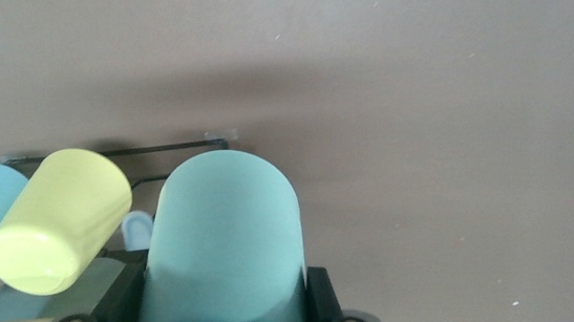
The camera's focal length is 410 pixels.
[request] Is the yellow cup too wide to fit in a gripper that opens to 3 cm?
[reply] yes
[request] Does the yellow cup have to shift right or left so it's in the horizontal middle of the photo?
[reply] right
